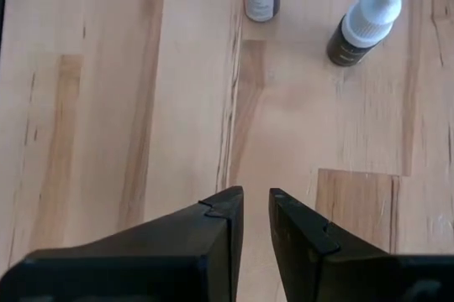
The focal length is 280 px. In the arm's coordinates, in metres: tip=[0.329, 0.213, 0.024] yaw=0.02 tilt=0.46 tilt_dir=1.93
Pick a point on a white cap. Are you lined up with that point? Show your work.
White cap: pixel (371, 17)
Going straight down, the gripper lands at: (262, 194)
Gap right in the picture ≈ 0.041 m
Gap up in the picture ≈ 0.065 m
Picture right, in the arm's axes = (cos(yaw), sin(yaw)) = (cos(0.02), sin(0.02)) = (1.000, 0.020)
Picture up, in the arm's axes = (-sin(yaw), cos(yaw)) = (-0.020, 1.000)
Move = gap right * picture right + gap up * picture up = 0.041 * (1.000, 0.020) + 0.065 * (-0.020, 1.000) = (0.040, 0.066) m
Target = tip + move = (0.329, 0.213) + (0.040, 0.066) = (0.369, 0.279) m
Distance to move = sqrt(0.040^2 + 0.066^2) = 0.077 m
Lined up (within 0.02 m)? 0.077 >= 0.02, so no
